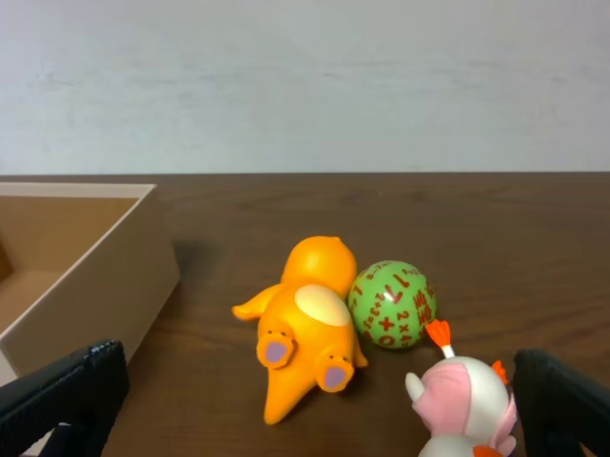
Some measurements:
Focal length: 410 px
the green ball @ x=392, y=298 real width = 6 centimeters
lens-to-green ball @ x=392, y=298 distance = 28 centimeters
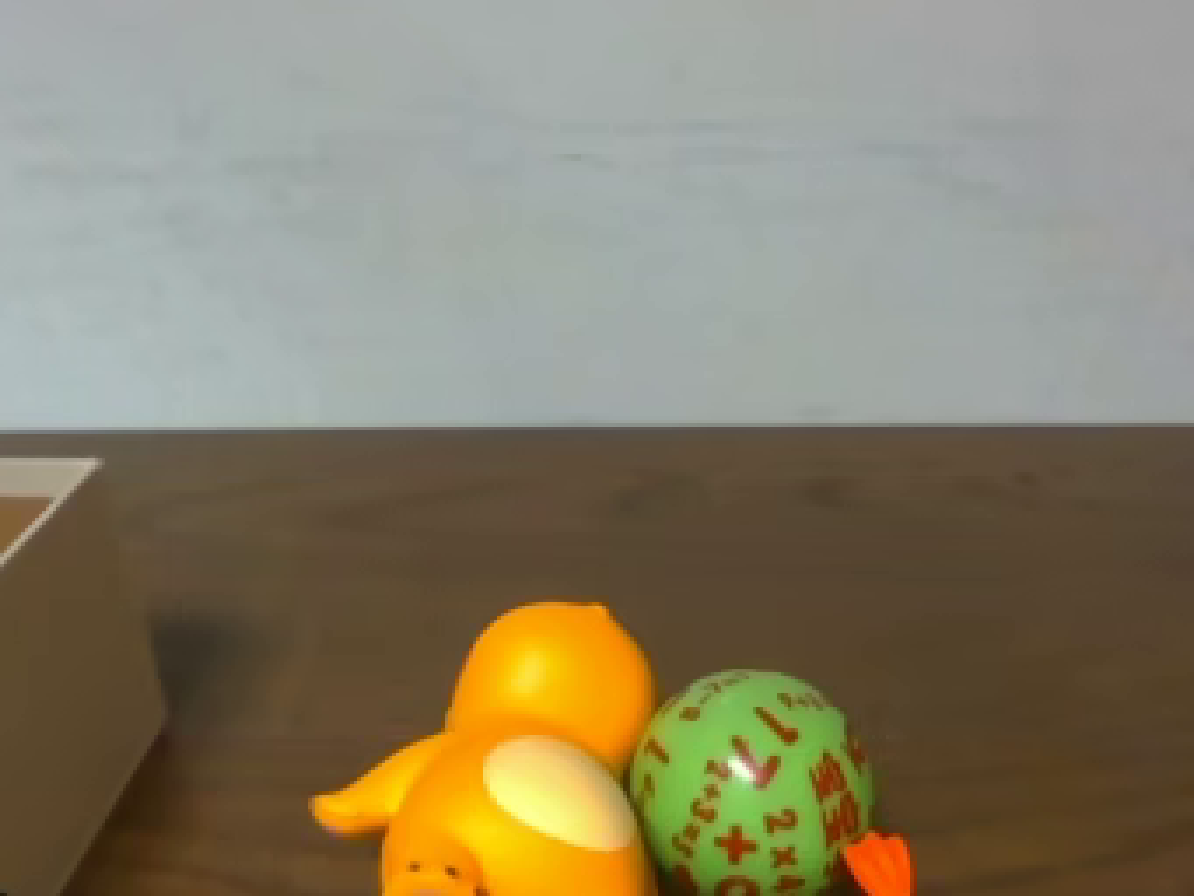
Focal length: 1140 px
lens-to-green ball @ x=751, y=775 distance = 28 centimeters
